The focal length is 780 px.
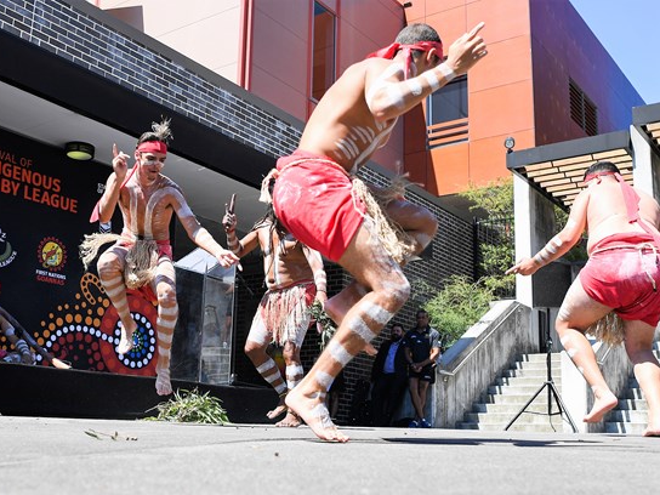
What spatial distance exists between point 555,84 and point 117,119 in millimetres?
14820

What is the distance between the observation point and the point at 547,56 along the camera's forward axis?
2088 cm

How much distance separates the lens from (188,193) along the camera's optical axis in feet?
39.9

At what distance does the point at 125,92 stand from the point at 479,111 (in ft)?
41.0

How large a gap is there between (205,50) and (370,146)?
491 inches

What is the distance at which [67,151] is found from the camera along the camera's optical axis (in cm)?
1035

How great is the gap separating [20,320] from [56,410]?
344cm

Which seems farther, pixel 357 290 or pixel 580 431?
pixel 580 431

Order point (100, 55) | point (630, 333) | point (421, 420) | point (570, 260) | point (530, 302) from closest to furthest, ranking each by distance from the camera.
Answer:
point (630, 333) → point (100, 55) → point (421, 420) → point (530, 302) → point (570, 260)

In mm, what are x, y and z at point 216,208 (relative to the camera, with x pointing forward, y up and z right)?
(13084, 663, -1906)

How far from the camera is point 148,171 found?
6.41 meters

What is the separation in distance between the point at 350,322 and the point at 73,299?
7896mm

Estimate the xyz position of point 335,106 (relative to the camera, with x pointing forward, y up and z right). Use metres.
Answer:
(3.85, 0.69, 0.02)

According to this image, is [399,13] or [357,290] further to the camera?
[399,13]

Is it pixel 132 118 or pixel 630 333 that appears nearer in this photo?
pixel 630 333

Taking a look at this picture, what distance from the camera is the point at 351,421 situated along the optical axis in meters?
14.5

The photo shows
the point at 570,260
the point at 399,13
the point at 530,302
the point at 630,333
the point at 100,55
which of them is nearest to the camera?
the point at 630,333

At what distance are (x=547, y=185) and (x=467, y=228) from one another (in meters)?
3.07

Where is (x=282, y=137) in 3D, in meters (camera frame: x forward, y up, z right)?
(12.91, 1.81, -0.79)

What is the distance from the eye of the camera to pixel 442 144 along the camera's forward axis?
810 inches

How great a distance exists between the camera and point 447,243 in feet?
60.5

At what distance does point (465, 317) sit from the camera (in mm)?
16198

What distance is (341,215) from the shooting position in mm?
3464
